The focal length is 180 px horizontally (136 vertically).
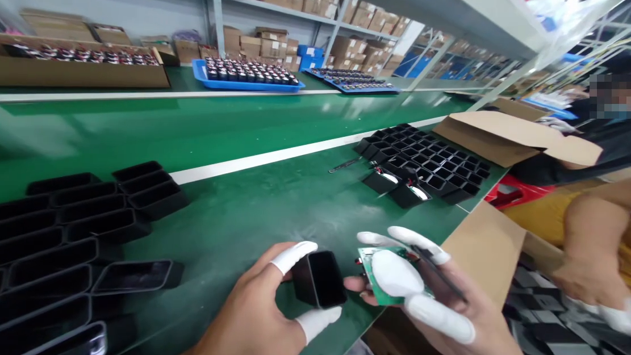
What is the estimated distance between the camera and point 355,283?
17.2 cm

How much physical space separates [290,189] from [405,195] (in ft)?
0.842

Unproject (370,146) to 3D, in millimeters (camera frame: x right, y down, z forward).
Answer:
(141, -110, 478)

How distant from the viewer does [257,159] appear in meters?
0.387

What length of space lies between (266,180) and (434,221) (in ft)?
1.197

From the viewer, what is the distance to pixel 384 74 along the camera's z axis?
423.1 cm

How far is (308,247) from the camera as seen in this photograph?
0.654 feet

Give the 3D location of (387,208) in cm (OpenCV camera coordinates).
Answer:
(14.8, 8.3, 39.8)

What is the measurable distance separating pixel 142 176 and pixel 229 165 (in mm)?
142

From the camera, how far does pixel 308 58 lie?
276.1 centimetres

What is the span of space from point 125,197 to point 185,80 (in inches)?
26.79

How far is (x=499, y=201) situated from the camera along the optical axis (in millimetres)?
1812

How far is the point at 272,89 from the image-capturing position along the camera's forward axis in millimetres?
674

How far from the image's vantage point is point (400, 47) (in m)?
3.778

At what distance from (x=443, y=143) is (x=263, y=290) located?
692 millimetres

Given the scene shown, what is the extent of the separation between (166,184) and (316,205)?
0.245 meters

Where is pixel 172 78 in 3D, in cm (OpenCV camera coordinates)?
(-53.0, -48.7, 56.4)

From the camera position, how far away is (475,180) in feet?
1.567
